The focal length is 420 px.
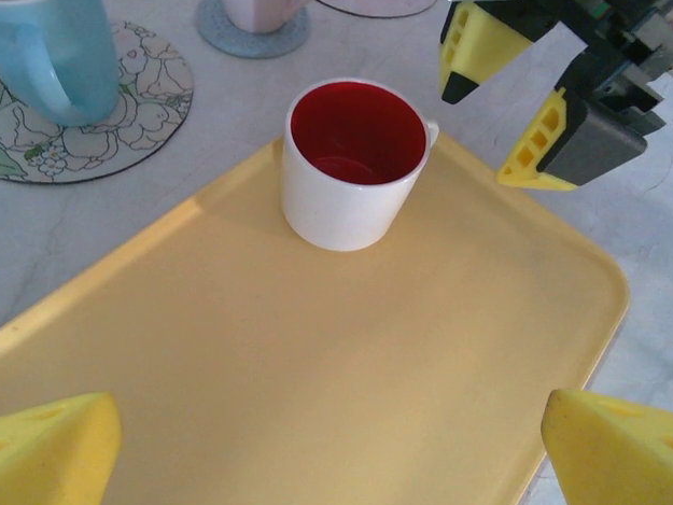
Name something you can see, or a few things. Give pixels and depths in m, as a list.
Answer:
- grey-blue coaster (253, 43): 0.376 m

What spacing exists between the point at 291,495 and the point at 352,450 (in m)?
0.041

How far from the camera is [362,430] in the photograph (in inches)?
9.65

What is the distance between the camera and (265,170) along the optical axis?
31.7 cm

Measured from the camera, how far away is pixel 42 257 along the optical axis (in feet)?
0.864

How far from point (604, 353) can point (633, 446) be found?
0.269m

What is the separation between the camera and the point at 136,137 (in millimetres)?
314

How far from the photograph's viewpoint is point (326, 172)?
1.041 feet

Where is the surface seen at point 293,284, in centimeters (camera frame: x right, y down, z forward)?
(-2.9, 2.1, 28.0)

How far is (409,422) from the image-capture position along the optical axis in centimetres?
25.1

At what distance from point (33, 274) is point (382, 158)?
0.789 ft

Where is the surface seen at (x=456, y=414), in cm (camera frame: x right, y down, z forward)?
(7.3, 9.8, 25.8)

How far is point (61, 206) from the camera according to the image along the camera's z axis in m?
0.282

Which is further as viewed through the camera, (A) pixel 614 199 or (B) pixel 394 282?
(A) pixel 614 199

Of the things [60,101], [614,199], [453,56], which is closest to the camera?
[60,101]

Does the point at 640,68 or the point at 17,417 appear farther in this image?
the point at 640,68

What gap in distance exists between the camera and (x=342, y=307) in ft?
0.913

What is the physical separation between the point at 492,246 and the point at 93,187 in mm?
292
